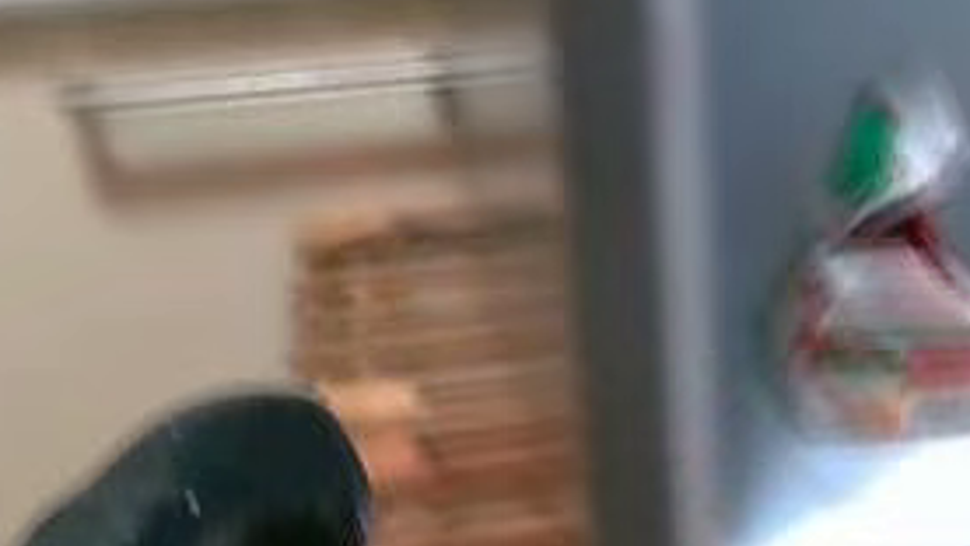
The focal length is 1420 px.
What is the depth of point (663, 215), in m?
0.319
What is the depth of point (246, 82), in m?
0.730
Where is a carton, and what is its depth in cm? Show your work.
Location: (894, 299)
Edges: (848, 113), (920, 438)
Size in the image = √((920 − 848)² + (438 − 113)²) = 333 px
Real size ≈ 10.2 cm
Depth = focal length × real size / size in the image = 1420 × 10.2 / 333 = 43.5 cm
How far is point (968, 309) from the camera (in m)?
0.424
